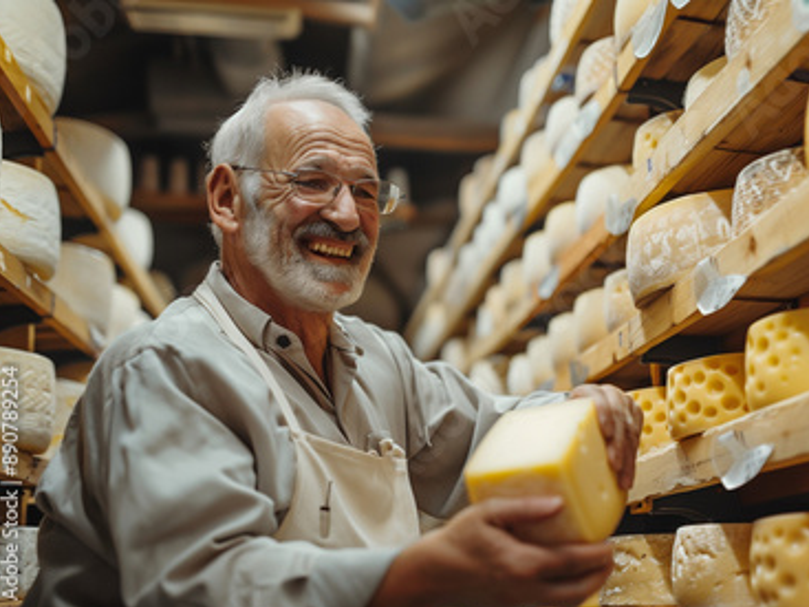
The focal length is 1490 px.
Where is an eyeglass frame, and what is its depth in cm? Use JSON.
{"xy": [340, 184], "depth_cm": 144.7}
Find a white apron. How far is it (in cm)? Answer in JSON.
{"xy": [336, 475], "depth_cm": 129.6}
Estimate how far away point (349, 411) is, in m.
1.390
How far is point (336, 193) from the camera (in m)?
1.442
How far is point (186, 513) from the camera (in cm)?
113.8
